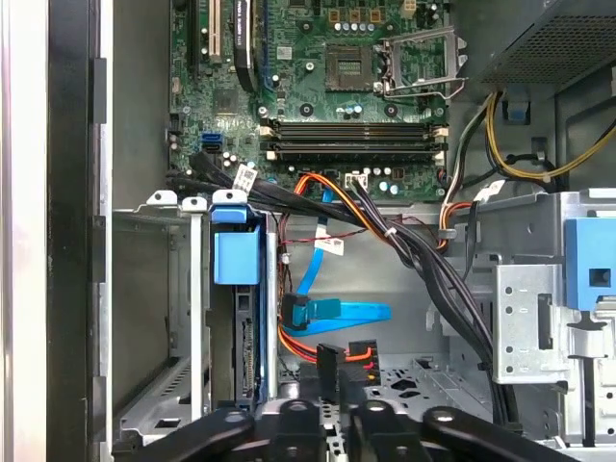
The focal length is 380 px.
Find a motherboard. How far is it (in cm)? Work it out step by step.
Location: (285, 86)
Edge pixels: (170, 95), (445, 101)
Apparent span = sqrt((445 - 170)^2 + (101 - 95)^2) = 275 px
True span ≈ 24.3 cm
Distance from the camera = focal length * true span / apparent span = 380 * 24.3 / 275 = 33.6 cm
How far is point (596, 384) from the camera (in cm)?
19.4
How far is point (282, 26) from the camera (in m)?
0.340
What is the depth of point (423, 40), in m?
0.334
